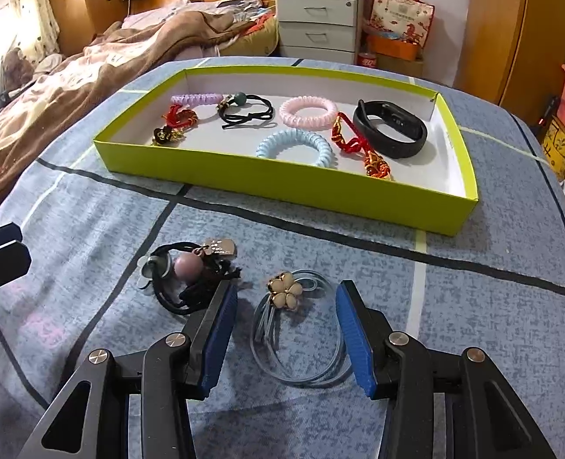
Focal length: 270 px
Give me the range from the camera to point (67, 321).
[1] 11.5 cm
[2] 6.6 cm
1
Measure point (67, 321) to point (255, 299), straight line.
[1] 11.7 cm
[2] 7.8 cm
1
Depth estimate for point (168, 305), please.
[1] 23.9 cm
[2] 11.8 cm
2
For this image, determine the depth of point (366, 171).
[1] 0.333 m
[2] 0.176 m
2
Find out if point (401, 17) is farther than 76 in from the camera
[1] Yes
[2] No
2
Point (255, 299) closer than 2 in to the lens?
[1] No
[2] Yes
1
